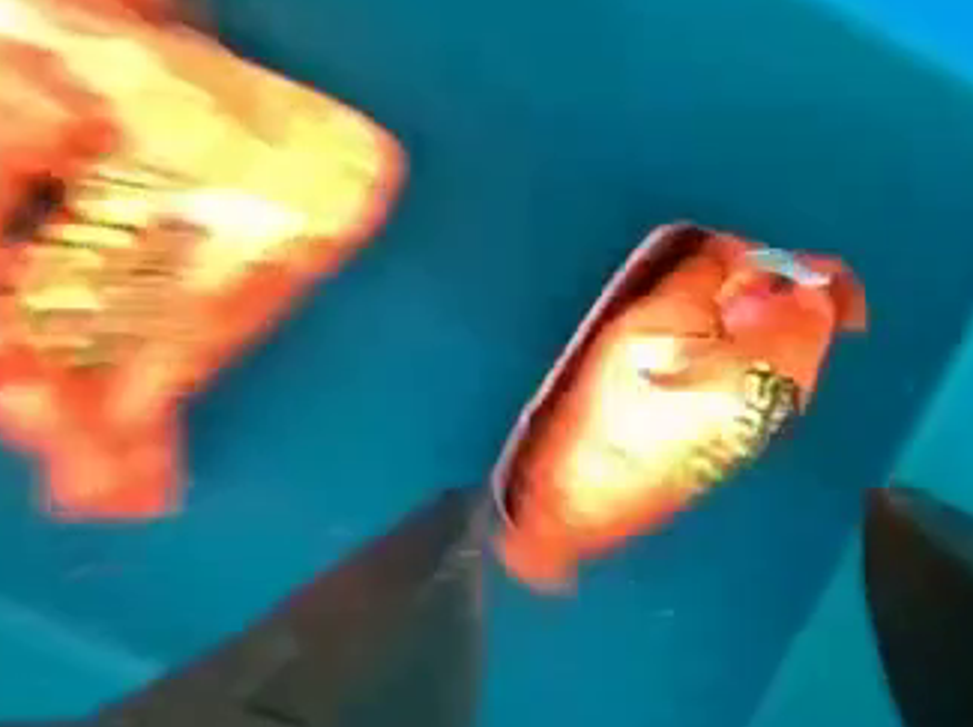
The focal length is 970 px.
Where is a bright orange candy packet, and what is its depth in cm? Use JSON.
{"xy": [681, 384], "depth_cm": 16.1}
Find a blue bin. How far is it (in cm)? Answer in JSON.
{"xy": [854, 37], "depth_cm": 17.5}
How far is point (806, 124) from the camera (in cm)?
17.8
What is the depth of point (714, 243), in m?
0.168
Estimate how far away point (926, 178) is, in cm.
18.1
